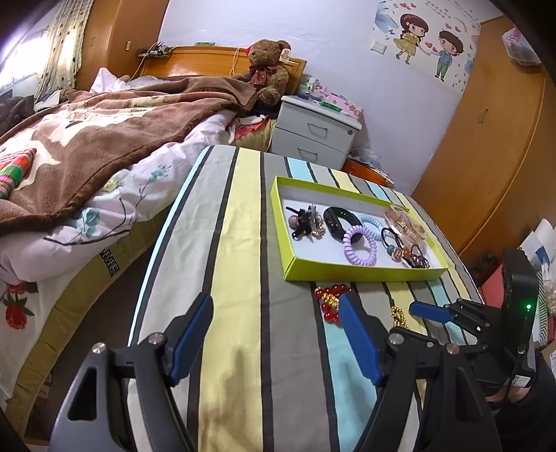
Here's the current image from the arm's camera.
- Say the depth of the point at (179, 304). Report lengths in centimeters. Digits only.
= 15.7
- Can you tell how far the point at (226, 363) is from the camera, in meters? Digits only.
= 0.136
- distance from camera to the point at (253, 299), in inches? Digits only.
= 7.2
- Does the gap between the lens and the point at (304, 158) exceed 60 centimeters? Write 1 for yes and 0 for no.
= 1
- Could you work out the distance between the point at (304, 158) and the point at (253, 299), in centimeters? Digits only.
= 98.0
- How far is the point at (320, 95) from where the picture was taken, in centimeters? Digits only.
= 101.1
